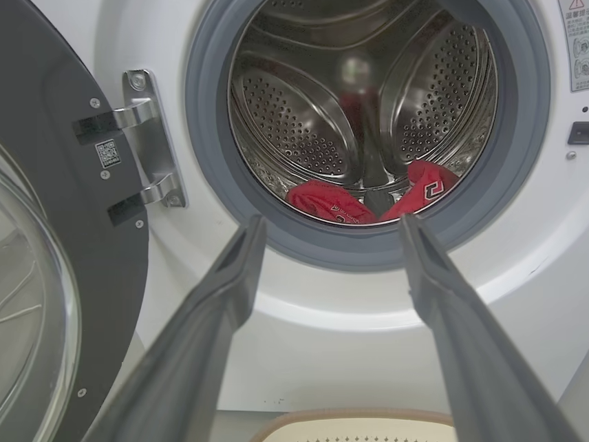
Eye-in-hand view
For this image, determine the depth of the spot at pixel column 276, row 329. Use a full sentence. From the lens, the spot at pixel column 276, row 329 is about 0.451 m away.
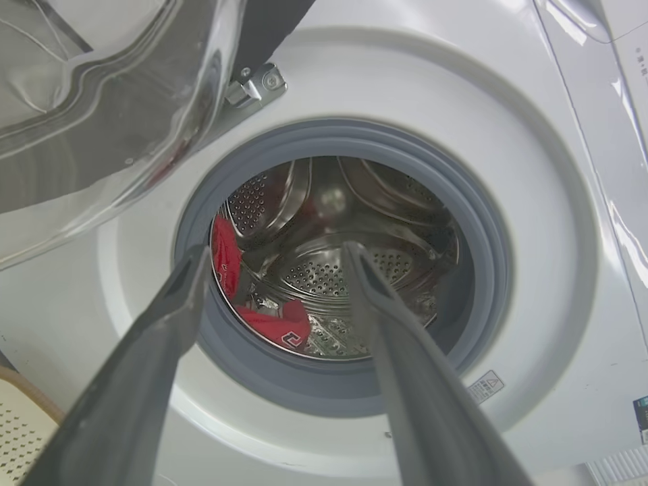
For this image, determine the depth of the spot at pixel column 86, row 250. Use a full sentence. From the lens, the spot at pixel column 86, row 250 is about 0.336 m away.
